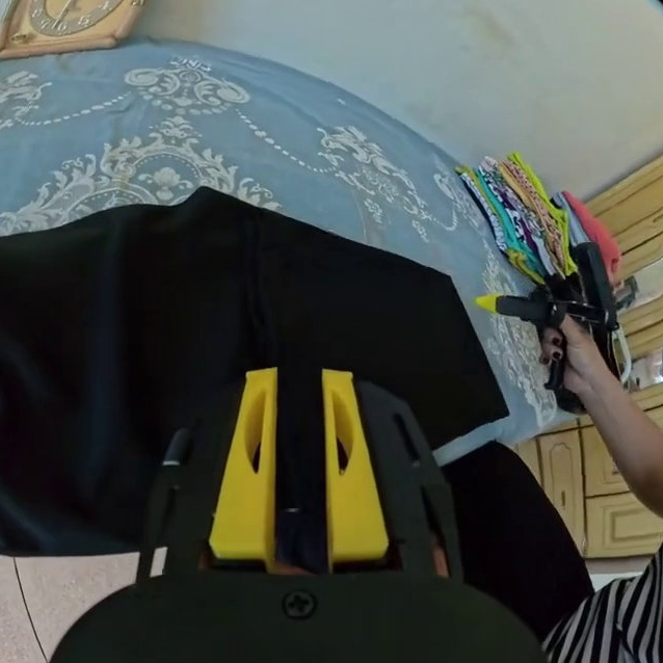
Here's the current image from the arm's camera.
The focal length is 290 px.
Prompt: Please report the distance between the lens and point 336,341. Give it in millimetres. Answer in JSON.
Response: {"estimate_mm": 346}

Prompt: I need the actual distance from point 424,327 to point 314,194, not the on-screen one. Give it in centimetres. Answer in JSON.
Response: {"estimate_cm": 29.8}

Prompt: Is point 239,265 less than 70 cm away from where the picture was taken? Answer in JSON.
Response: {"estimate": true}

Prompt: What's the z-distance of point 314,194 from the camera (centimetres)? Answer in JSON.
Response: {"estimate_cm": 50.5}

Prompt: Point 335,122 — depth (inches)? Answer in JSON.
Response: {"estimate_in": 28.4}

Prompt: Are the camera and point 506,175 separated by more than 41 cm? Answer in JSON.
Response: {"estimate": true}

